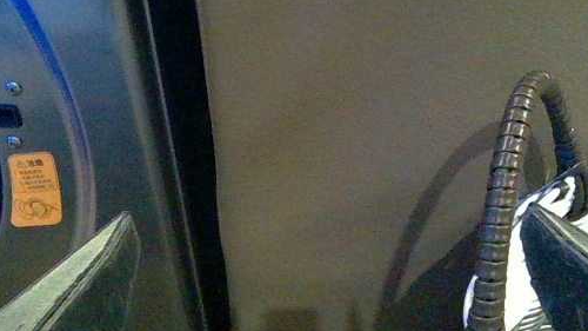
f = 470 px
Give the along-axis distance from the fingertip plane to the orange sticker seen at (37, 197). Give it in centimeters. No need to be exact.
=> around 16 centimeters
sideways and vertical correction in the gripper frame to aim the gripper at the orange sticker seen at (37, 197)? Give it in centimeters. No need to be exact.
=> left 17 centimeters, then down 13 centimeters
